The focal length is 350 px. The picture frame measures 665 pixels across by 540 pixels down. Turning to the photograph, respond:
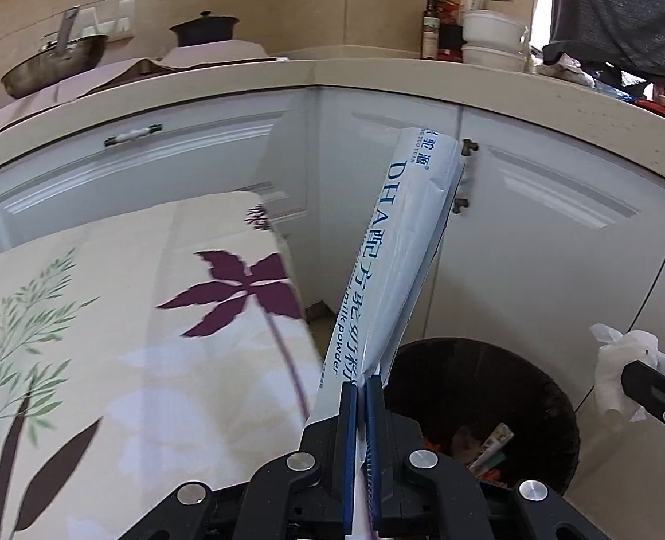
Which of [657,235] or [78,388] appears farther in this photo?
[657,235]

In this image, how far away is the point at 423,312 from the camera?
68.8 centimetres

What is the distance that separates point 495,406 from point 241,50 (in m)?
0.928

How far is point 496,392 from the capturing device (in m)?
0.441

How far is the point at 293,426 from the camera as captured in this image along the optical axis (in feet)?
0.535

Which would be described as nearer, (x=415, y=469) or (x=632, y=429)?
(x=415, y=469)

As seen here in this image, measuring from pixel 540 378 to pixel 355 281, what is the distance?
0.399 meters

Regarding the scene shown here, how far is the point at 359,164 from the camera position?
28.17 inches

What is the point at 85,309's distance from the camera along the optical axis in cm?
24.4

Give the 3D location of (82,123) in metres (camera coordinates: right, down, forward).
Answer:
(-0.464, -0.281, 0.487)

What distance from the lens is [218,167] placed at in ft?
2.340

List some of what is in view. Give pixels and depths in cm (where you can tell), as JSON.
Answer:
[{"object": "floral cloth", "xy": [68, 349], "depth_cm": 20.4}, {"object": "beige L-shaped counter", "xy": [413, 77], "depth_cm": 48.6}, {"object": "dark round trash bin", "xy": [545, 378], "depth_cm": 38.7}, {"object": "wok", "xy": [54, 63]}, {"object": "tissue", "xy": [617, 367], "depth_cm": 12.7}]

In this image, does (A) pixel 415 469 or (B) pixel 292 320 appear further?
(B) pixel 292 320

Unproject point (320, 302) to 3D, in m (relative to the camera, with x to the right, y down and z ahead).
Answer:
(-0.038, 0.099, 1.081)

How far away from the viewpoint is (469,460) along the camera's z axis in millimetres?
402

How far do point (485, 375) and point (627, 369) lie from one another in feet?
1.154

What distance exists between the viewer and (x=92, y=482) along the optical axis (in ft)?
0.408

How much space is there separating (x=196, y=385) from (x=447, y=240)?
0.494 meters
